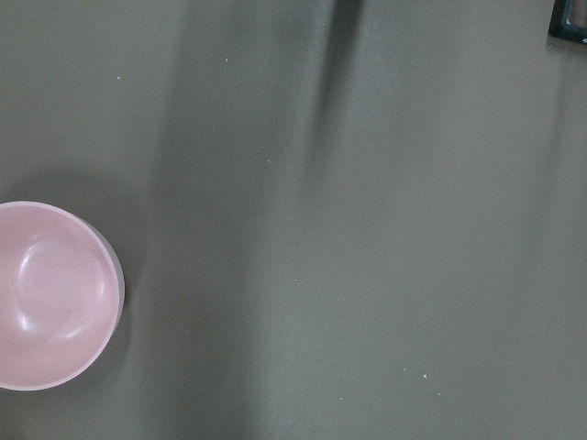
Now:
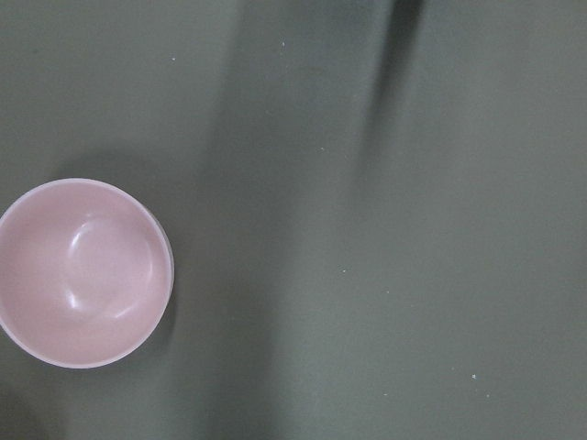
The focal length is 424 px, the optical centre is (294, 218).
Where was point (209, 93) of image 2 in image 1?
[155, 111]
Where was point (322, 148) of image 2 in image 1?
[269, 161]
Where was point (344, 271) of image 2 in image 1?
[296, 280]
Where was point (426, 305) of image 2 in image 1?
[376, 309]
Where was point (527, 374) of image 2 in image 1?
[476, 371]
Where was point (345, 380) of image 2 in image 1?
[301, 387]
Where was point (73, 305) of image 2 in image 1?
[25, 327]
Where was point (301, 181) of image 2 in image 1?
[250, 193]
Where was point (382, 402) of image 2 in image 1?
[338, 406]
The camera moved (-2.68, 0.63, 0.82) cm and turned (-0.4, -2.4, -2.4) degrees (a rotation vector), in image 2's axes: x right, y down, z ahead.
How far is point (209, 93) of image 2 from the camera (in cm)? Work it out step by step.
Match in image 1: (155, 111)
Lens distortion: small
Without the rotation = (155, 111) rotated by (0.4, 2.4, 2.4) degrees = (179, 104)
Disparity in x = 179 − 209 = -30 px
Pixels from centre = 179 − 294 = -115 px
Depth = (focal length × move right − pixels from centre × move ahead) ÷ disparity = (424 × (-2.68) − (-115) × 0.82) ÷ (-30) = (-1136.32 − (-94.3)) ÷ (-30) = -1042.02 ÷ (-30) = 34.7 cm
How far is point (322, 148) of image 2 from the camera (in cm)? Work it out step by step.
Match in image 1: (269, 161)
Lens distortion: small
Without the rotation = (269, 161) rotated by (0.4, 2.4, 2.4) degrees = (289, 157)
Disparity in x = 289 − 322 = -33 px
Pixels from centre = 289 − 294 = -5 px
Depth = (focal length × move right − pixels from centre × move ahead) ÷ disparity = (424 × (-2.68) − (-5) × 0.82) ÷ (-33) = (-1136.32 − (-4.1)) ÷ (-33) = -1132.22 ÷ (-33) = 34.3 cm
